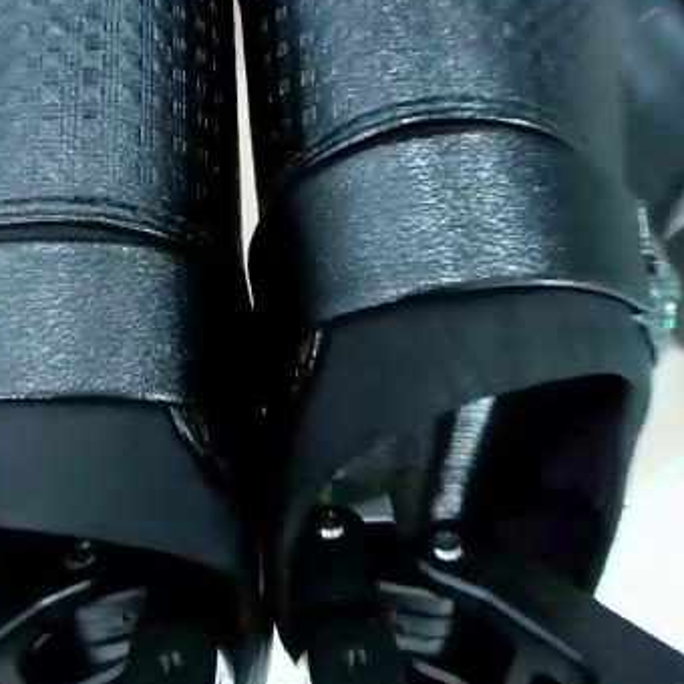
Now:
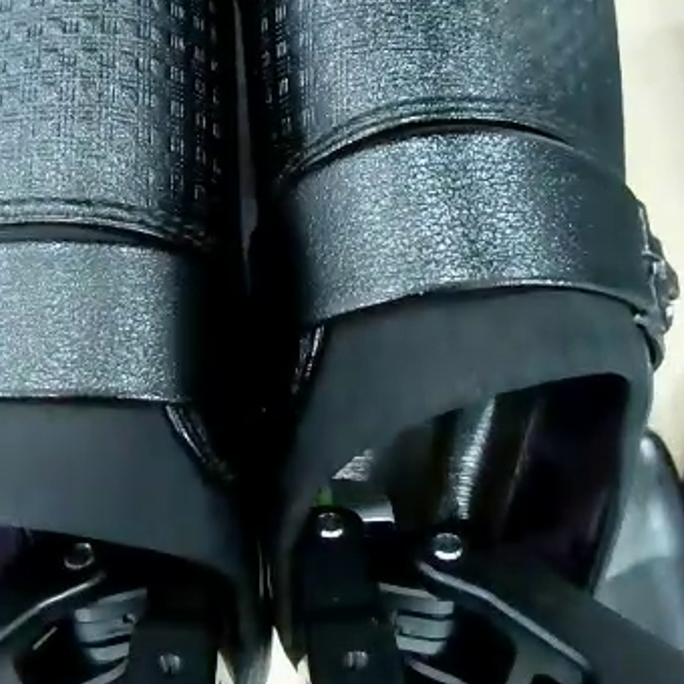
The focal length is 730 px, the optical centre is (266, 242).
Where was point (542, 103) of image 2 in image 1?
moved
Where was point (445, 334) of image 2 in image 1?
moved
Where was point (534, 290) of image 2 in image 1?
moved
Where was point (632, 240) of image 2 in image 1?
on the gripper
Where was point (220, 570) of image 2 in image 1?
on the gripper
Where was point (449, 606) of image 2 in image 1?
on the gripper
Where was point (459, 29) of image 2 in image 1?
moved
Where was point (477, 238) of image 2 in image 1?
moved
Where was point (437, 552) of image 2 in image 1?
on the gripper
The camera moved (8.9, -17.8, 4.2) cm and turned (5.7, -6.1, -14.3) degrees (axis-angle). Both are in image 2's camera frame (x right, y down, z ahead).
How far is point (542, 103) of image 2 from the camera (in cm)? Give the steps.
Same point in image 1: it moved, so can't triangulate
Depth by eye ≈ 10.9 cm
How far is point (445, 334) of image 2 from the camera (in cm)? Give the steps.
Same point in image 1: it moved, so can't triangulate
Depth by eye ≈ 9.8 cm
